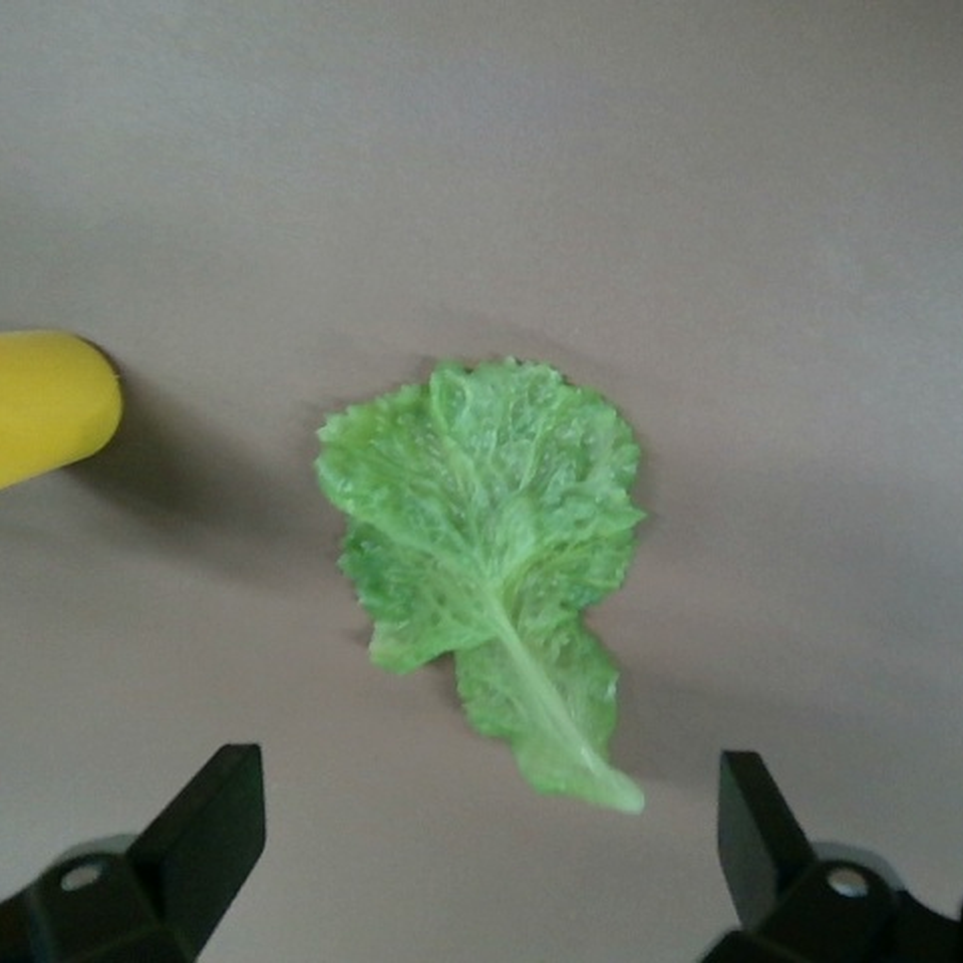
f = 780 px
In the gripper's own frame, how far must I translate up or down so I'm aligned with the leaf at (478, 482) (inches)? 1.9 inches up.
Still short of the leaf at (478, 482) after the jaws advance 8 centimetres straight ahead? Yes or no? Yes.
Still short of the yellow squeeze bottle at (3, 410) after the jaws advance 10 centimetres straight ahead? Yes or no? No.
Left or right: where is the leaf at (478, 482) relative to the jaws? Left.
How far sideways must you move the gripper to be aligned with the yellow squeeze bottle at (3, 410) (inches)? 5.6 inches to the left.
